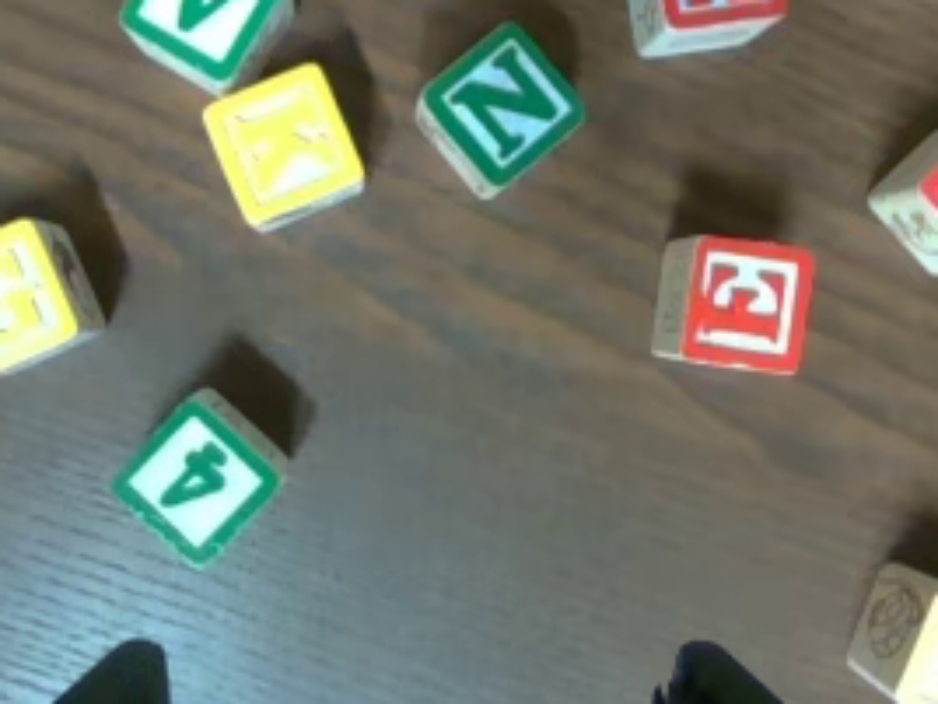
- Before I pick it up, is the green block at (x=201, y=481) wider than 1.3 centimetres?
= Yes.
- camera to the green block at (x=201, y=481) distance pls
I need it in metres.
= 0.266
